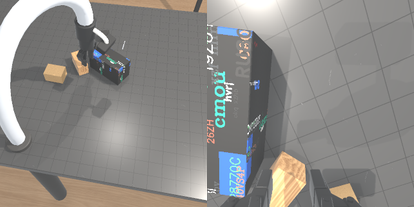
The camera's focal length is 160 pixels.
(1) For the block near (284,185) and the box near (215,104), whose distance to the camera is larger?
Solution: The block is deeper.
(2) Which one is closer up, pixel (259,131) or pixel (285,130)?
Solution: The closer one is pixel (259,131).
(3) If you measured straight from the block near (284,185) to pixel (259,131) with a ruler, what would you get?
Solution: 7.8 centimetres
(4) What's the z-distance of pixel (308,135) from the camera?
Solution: Maybe 23.7 centimetres.
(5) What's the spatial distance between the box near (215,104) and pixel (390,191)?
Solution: Somewhere around 28.5 centimetres.
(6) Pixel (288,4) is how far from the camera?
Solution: Roughly 21.2 centimetres.
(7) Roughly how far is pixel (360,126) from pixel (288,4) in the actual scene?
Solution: About 18.0 centimetres apart.
